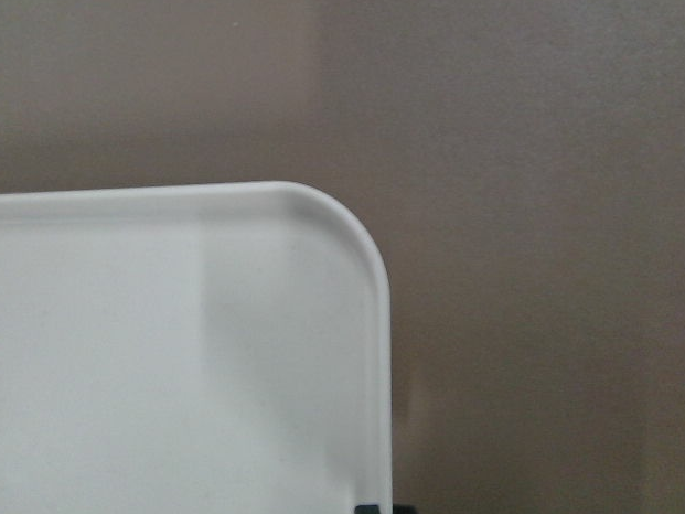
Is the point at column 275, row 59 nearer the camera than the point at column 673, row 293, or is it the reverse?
The point at column 673, row 293.
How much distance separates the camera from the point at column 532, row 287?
18.6 centimetres.
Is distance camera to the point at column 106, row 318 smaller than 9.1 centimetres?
Nope.
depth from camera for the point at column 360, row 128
20.5 centimetres.
